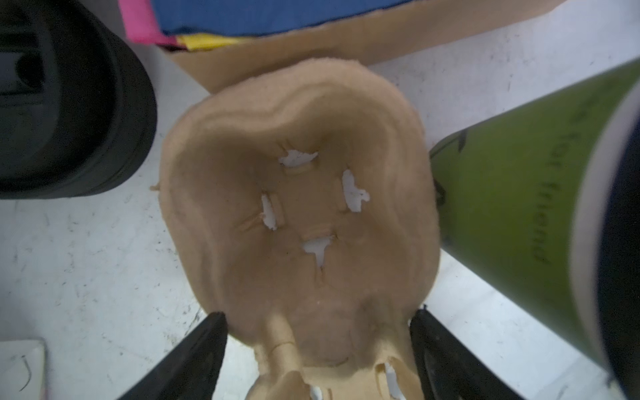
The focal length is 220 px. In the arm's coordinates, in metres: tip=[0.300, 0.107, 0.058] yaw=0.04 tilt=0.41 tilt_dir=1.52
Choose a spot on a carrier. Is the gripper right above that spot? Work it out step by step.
Carrier: pixel (300, 207)
Spot straight below the gripper: (314, 277)
Gap right in the image ≈ -0.008 m
Gap up in the image ≈ 0.042 m
Image right, in the arm's axes = (cos(yaw), sin(yaw)) = (cos(0.04), sin(0.04)) = (0.999, 0.040)
Image up, in the arm's axes = (-sin(yaw), cos(yaw)) = (-0.040, 0.999)
Move = gap right × image right + gap up × image up = -0.008 × (0.999, 0.040) + 0.042 × (-0.040, 0.999) = (-0.010, 0.042) m
New position = tip + move = (0.300, 0.107) + (-0.010, 0.042) = (0.290, 0.149) m
Length of the move = √((-0.010)² + 0.042²) = 0.043 m
Lined up (within 0.02 m)? 0.043 ≥ 0.02, so no
